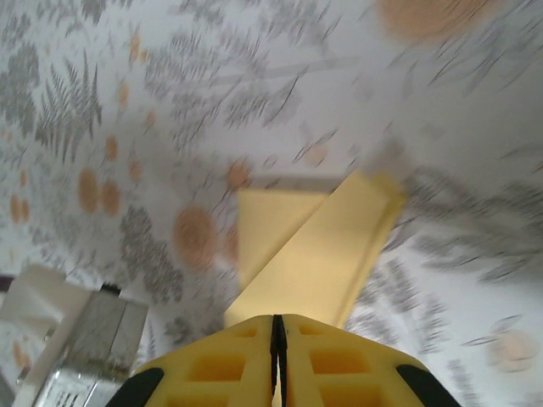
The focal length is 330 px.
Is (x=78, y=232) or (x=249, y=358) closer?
(x=249, y=358)

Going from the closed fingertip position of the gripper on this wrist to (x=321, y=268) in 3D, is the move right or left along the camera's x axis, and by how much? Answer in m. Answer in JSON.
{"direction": "right", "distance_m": 0.020}

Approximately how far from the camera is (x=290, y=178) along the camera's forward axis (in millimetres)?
157

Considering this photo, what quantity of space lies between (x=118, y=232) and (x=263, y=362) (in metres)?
0.23

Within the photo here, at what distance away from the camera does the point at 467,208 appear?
11.3 centimetres

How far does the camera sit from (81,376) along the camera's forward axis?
10.4 cm

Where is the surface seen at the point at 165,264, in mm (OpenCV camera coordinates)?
(-73, 42, 223)

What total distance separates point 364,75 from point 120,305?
13.3cm

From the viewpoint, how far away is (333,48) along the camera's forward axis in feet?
0.46

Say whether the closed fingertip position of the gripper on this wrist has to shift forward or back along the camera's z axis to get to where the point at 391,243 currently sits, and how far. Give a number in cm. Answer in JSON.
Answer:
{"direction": "forward", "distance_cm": 3.6}

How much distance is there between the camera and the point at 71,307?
120 millimetres

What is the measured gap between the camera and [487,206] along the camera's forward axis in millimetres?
109

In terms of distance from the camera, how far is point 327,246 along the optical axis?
14.5 centimetres

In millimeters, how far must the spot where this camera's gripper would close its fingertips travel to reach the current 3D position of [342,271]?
57

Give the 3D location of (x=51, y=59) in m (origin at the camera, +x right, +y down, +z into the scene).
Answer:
(-0.220, -0.142, 0.323)

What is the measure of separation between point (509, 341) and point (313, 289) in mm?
74

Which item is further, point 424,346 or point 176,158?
point 176,158

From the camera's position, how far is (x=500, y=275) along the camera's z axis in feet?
0.35

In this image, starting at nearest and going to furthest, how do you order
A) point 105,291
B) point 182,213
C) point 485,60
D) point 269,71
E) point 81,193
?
point 485,60, point 105,291, point 269,71, point 182,213, point 81,193

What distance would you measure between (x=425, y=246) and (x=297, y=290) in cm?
6.2

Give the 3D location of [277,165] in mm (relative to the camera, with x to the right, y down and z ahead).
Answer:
(2, -18, 161)

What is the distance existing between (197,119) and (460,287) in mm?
158

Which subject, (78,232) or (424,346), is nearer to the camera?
(424,346)

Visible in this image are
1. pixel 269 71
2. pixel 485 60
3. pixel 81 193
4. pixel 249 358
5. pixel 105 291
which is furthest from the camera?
pixel 81 193

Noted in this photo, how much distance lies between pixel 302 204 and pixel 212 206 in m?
0.06

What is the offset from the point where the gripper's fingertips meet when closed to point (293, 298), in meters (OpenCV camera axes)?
(0.008, 0.010, 0.065)

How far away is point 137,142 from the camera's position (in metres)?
0.24
